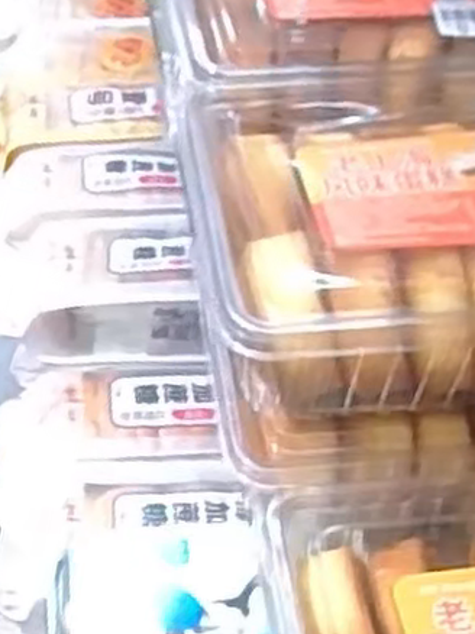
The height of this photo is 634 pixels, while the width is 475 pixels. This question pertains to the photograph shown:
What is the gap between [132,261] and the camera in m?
0.893

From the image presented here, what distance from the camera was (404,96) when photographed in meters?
0.464

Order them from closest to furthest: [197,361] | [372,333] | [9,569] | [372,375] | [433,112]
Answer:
[372,333], [372,375], [433,112], [9,569], [197,361]

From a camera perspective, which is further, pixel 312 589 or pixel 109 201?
pixel 109 201

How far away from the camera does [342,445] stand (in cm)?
39.2

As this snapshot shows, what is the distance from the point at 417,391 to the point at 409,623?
0.314ft

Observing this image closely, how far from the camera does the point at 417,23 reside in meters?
0.503

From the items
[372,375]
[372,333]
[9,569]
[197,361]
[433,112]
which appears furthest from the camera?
[197,361]

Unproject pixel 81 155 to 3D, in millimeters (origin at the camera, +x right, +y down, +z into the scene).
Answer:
(-154, -157, 1006)

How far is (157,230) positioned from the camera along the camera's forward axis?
0.922 m

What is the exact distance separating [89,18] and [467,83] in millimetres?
852

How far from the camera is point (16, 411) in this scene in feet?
2.870

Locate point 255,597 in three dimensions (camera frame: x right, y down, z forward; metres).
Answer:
(0.011, 0.171, 0.604)

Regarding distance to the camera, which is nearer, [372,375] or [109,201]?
[372,375]

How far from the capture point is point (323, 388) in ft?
1.253

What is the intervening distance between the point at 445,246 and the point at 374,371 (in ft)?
0.170

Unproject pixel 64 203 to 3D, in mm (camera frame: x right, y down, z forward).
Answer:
(-164, -106, 960)

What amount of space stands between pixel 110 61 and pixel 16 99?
14.1cm

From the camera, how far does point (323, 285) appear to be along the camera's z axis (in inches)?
14.13

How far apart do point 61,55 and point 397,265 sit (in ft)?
2.955

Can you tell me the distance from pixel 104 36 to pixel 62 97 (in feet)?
0.538

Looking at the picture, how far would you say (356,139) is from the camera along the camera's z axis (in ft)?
1.408

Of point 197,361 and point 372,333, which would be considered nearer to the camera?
point 372,333
